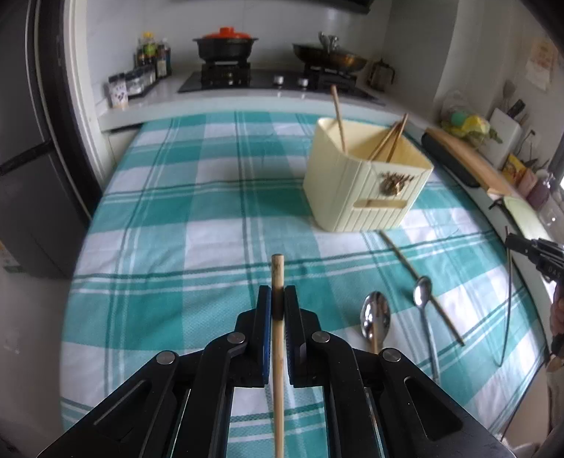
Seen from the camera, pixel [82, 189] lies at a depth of 541mm.
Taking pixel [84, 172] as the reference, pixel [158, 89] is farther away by 124mm.
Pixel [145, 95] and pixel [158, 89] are 75mm apart.
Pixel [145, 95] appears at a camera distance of 575mm.
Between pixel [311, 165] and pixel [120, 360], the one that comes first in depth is pixel [120, 360].
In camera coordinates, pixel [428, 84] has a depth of 723mm.
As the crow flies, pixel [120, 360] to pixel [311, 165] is 371mm.
